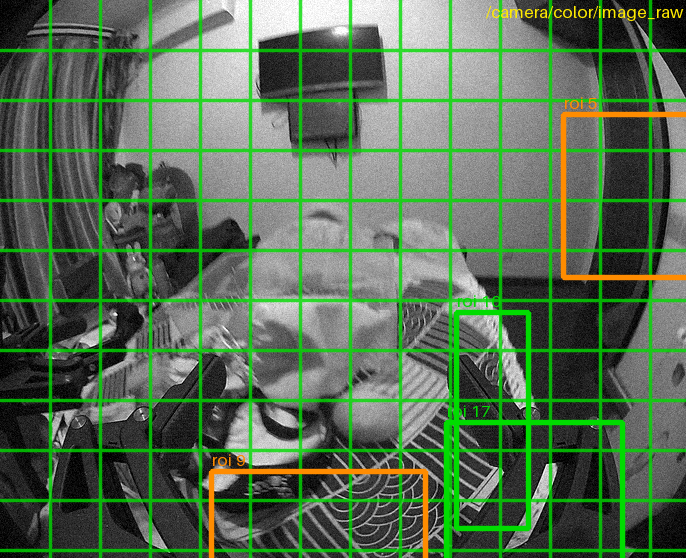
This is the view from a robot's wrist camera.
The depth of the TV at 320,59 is 1.09 metres.
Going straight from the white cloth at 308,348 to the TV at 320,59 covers 1.60 metres.
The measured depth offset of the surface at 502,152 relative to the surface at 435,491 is 1.11 metres.
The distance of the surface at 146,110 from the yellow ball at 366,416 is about 2.37 metres.
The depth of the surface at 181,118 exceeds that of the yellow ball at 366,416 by 1.19 metres.
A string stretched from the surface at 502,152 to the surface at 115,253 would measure 2.57 metres.
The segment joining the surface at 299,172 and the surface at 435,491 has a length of 1.61 metres.
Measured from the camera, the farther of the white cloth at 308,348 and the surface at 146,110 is the surface at 146,110.
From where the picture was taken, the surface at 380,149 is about 1.37 metres away.
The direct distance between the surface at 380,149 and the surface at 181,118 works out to 1.40 metres.
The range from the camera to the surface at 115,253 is 1.33 metres.
